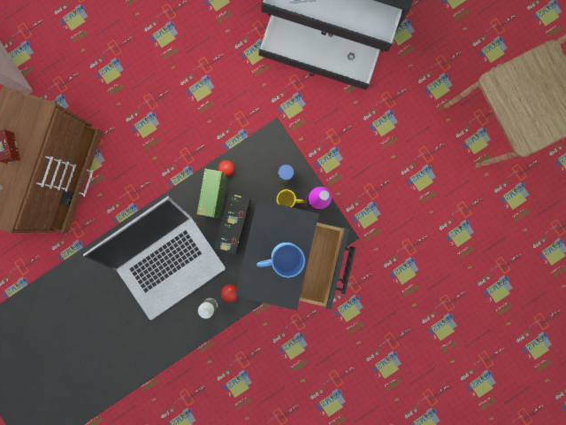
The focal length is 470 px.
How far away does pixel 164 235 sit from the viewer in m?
1.760

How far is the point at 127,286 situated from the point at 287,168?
29.78 inches

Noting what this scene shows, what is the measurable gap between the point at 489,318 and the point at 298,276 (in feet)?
6.219

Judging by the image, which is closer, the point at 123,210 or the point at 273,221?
the point at 273,221

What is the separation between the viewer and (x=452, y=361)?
265.3 centimetres

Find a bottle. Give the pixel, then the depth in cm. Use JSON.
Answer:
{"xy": [207, 308], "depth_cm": 163.4}

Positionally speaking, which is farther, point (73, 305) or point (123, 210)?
point (123, 210)

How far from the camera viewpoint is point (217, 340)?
2.618 meters

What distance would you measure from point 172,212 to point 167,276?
0.266 meters

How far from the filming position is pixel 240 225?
1.725 meters

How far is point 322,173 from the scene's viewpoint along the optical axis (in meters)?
2.668

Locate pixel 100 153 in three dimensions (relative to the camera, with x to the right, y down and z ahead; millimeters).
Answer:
(-1048, -338, 2634)

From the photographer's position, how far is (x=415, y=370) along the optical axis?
104.15 inches

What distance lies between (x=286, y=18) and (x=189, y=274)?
4.337 feet

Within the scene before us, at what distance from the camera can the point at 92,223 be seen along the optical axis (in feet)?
8.593

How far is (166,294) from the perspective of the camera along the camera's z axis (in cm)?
176.5

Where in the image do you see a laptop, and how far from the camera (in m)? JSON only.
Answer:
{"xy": [159, 257], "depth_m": 1.768}

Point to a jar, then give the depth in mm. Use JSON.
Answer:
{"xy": [286, 173], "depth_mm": 1711}

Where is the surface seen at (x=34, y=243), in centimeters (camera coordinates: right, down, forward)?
(-142.1, 17.9, 260.5)
